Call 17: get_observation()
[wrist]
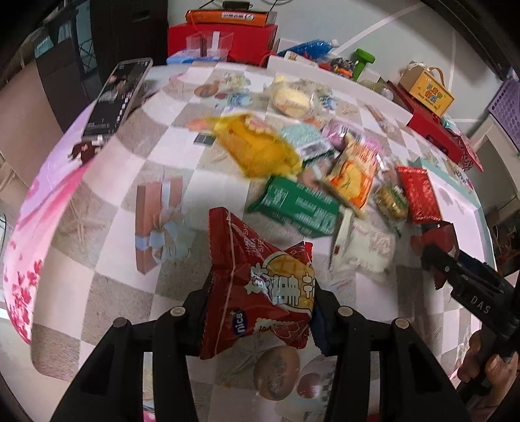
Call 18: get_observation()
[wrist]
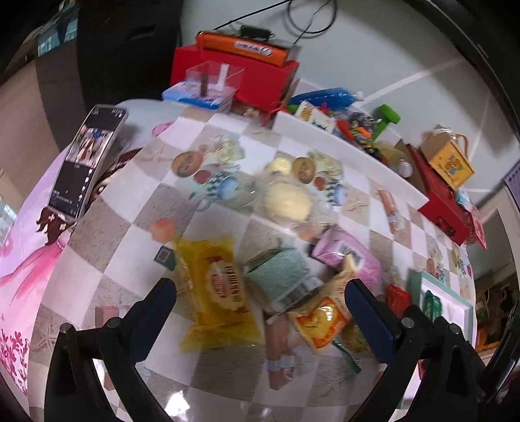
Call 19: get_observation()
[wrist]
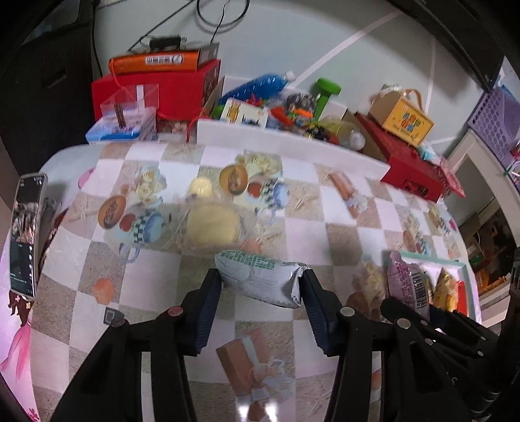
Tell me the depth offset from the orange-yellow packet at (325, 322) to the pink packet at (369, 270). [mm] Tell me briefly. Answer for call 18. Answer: The gap is 40mm.
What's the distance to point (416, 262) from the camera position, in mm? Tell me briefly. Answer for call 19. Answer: Maybe 265mm.
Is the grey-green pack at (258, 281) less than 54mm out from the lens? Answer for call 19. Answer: No.
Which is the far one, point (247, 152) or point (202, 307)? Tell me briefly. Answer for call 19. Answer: Point (247, 152), I'd say.
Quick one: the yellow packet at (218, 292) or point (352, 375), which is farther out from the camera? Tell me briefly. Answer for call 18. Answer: Point (352, 375).
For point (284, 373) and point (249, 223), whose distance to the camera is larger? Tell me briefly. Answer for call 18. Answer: Point (249, 223) is deeper.
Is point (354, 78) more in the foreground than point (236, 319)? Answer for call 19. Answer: No.
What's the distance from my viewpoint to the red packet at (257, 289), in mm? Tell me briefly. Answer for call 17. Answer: Estimated at 82mm.
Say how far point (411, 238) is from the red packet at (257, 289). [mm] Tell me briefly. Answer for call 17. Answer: They're about 249mm apart.
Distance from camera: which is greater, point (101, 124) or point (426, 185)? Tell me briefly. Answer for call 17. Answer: Looks like point (426, 185).
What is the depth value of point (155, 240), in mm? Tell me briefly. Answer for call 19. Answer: The depth is 204mm.
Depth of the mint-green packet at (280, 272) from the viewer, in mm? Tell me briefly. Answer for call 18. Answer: It's about 186mm away.
